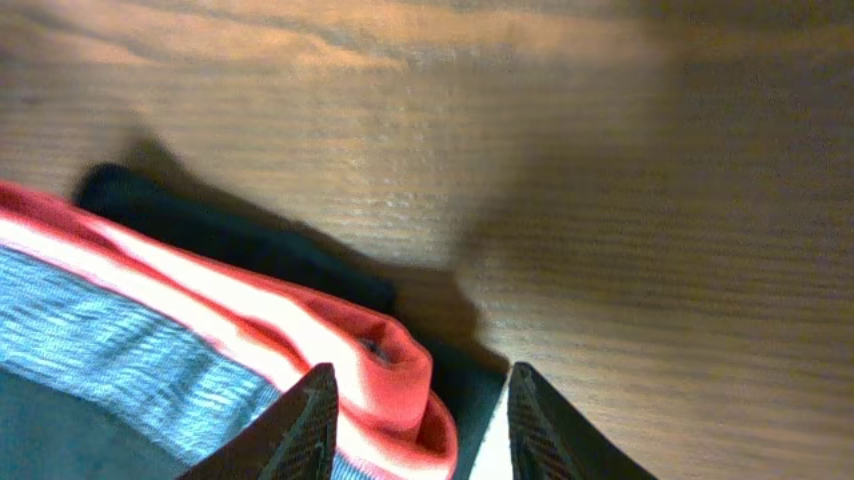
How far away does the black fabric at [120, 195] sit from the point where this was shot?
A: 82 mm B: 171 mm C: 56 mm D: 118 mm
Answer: B
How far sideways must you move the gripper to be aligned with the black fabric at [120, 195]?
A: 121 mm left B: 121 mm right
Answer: A
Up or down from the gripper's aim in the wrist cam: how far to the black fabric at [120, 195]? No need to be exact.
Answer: 16 mm up
